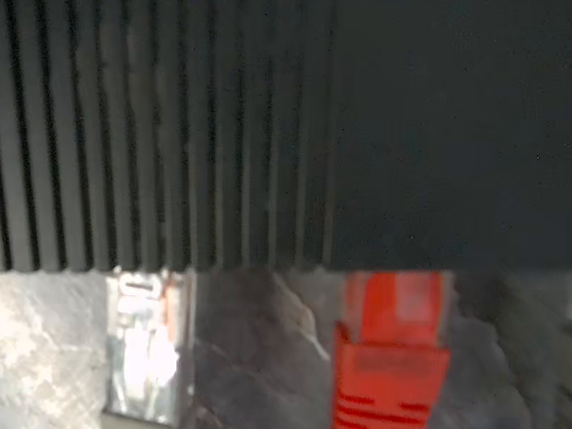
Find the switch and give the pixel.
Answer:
[410, 54]

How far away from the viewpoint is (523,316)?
0.091 meters

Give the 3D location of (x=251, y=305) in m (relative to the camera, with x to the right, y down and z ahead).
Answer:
(-0.006, 0.015, 0.086)

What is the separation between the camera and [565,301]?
9.1 centimetres

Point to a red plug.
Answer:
(383, 372)

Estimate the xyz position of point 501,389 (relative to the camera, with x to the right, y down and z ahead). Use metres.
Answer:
(0.034, 0.028, 0.093)

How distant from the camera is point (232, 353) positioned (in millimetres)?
87

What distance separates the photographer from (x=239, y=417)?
90 mm

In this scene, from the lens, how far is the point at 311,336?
8.8 centimetres

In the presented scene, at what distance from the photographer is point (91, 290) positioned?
0.273 feet

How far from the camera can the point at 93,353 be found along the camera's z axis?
0.085 meters

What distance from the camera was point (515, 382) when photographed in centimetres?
9.2
